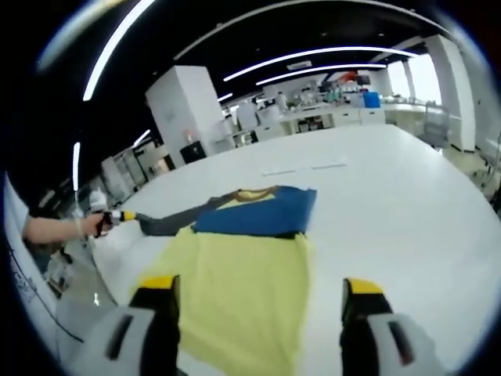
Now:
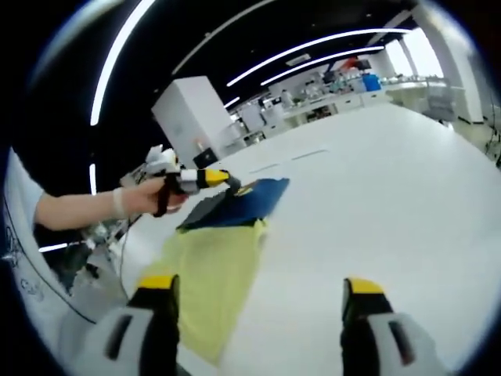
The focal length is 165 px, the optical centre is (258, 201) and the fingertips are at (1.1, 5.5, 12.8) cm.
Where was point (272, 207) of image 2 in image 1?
[307, 219]
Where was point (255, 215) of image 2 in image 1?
[295, 229]
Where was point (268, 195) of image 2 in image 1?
[301, 206]
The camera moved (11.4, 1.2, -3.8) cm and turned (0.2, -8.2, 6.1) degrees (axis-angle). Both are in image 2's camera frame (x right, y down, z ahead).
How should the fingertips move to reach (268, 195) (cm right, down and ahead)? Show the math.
In image 1: (301, 206)
Lens distortion: small
Without the rotation = (301, 206) rotated by (-0.2, 8.2, -6.1) degrees = (328, 201)
Parallax in x = 328 − 268 = 60 px
Pixels from centre = 328 − 258 = 70 px
Depth = (focal length × move right − pixels from centre × move ahead) / parallax = (165 × 11.4 − 70 × (-3.8)) / 60 = (1881 − (-266)) / 60 = 2147 / 60 = 35.8 cm
Right of the camera = (x − centre x) × depth / focal length = (268 − 258) × 35.8 / 165 = 2.2 cm
Down from the camera = (y − centre y) × depth / focal length = (195 − 201) × 35.8 / 165 = -1.3 cm
Offset = (right, down, depth) − fingertips = (2.2, -1.3, 35.8) − (1.1, 5.5, 12.8) = (1.1, -6.8, 23.0) cm
Would the fingertips close on that exact spot? no
